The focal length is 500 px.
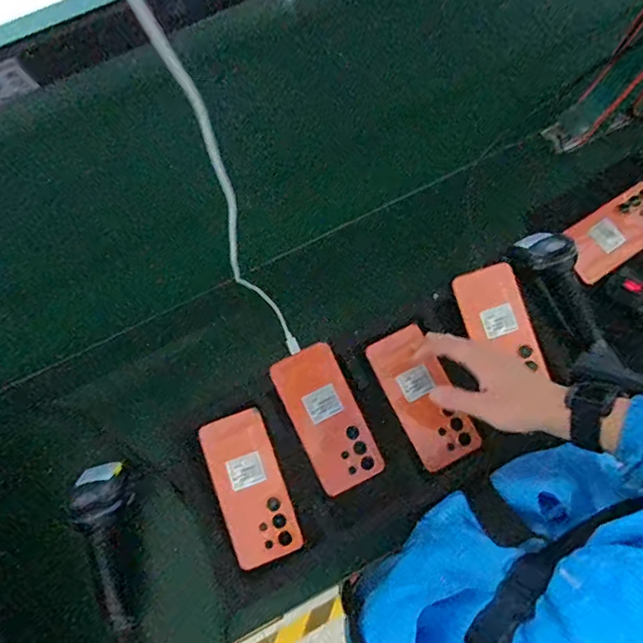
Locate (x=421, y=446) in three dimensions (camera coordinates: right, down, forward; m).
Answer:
(0.118, 0.148, 0.591)

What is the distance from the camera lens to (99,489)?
1.779ft

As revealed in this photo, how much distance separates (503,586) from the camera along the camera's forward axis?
15.33 inches

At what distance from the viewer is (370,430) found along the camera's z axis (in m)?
0.591

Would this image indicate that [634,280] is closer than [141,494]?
No

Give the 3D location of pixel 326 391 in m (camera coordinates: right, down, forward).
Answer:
(0.006, 0.083, 0.590)

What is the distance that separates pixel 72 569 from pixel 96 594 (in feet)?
0.121

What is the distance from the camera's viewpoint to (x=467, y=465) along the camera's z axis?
1.904 feet

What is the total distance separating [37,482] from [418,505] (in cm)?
41.1

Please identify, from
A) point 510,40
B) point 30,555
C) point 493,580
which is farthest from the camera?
point 510,40

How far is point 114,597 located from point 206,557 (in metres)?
0.099

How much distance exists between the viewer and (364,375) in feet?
2.005

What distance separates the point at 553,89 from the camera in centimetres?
65.4

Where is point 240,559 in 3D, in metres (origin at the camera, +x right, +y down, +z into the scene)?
(-0.091, 0.265, 0.554)

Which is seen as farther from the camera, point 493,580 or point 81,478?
point 81,478

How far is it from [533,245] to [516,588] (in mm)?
395

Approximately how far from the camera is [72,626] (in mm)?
495

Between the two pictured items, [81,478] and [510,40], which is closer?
[81,478]

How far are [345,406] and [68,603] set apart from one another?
1.140 ft

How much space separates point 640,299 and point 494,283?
0.188 metres

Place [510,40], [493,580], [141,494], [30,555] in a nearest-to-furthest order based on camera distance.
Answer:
[493,580] → [30,555] → [141,494] → [510,40]

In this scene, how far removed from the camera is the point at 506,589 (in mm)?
386

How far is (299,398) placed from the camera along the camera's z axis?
585 mm
